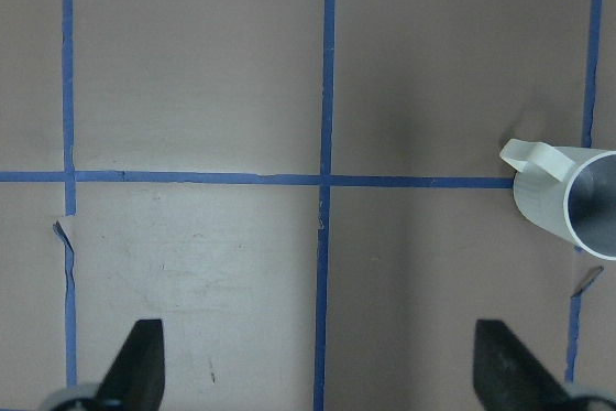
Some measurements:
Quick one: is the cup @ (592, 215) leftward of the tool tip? no
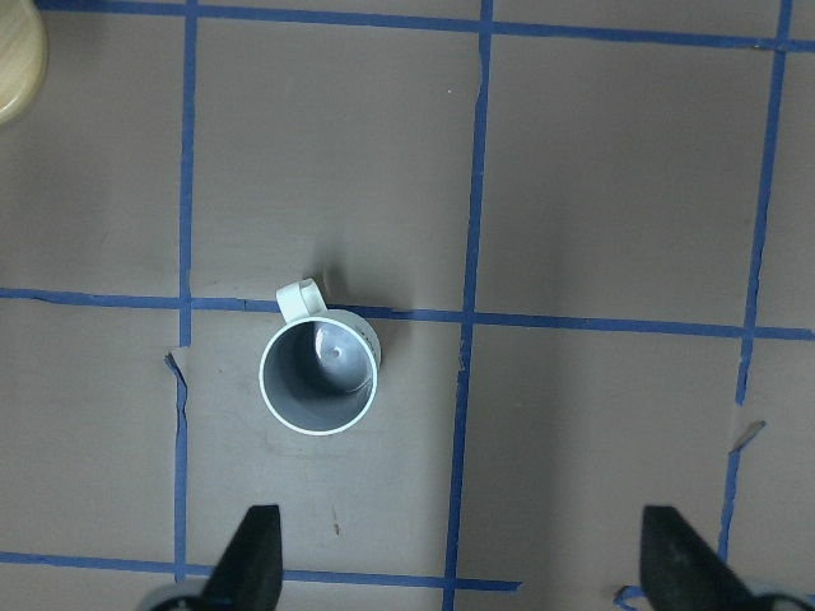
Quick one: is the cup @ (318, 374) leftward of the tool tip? yes
